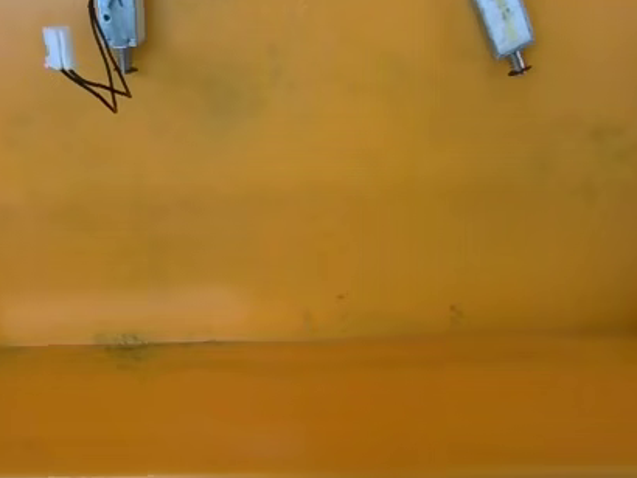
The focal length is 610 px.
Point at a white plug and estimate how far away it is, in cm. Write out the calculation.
Pixel: (58, 45)
Edges: (57, 27), (61, 70)
Size in the image = √((61 − 57)² + (70 − 27)²) = 43 px
Physical size ≈ 1.2 cm
Distance from the camera = focal length × physical size / size in the image = 610 × 1.2 / 43 = 17.0 cm
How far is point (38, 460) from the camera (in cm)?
16.7
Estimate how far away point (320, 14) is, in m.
0.173
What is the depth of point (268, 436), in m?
0.172
